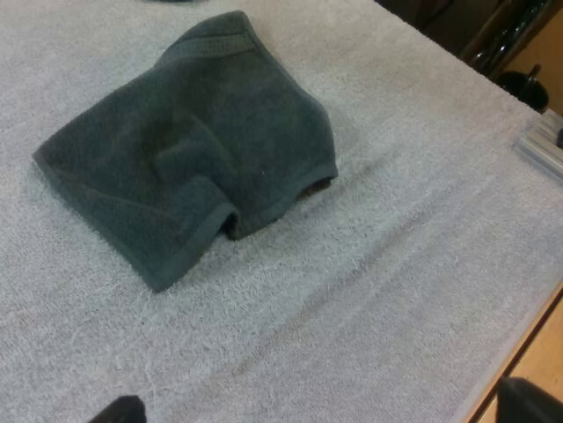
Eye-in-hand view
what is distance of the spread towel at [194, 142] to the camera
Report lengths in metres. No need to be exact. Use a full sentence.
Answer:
Looking through the camera, the spread towel at [194, 142] is about 0.46 metres away.
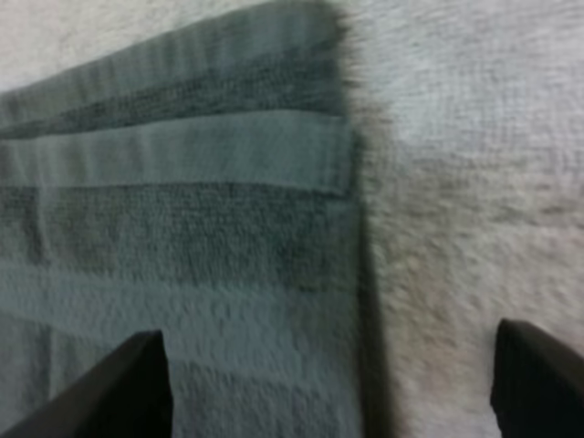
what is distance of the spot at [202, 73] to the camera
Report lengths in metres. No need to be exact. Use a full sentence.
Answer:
Looking through the camera, the spot at [202, 73] is about 0.14 metres away.
